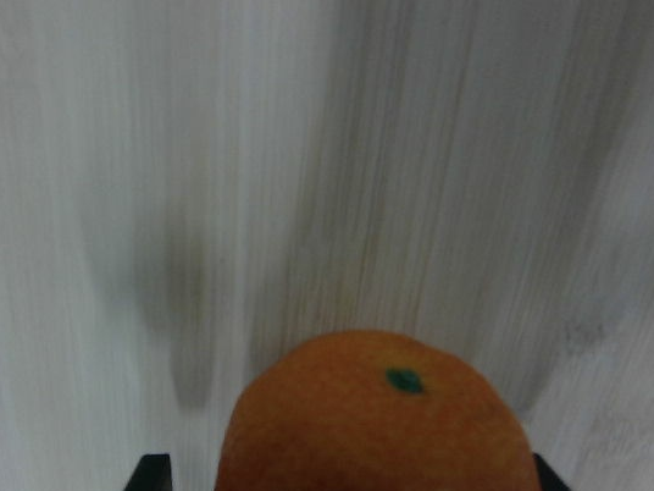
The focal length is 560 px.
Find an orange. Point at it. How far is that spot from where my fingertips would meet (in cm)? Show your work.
Where the fingertips would meet: pixel (335, 468), depth ≈ 16.0 cm
Orange: pixel (370, 446), depth ≈ 10.1 cm
Forward = object depth - fingertip depth = 10.1 - 16.0 = -5.9 cm
Right of the fingertips ≈ 0.2 cm
Down from the fingertips ≈ -2.6 cm
Distance = sqrt(forward^2 + right^2 + down^2) = sqrt((-5.9)^2 + 0.2^2 + (-2.6)^2) = 6.5 cm
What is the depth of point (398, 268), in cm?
14.0
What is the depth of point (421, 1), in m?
0.115
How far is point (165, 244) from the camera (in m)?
0.135
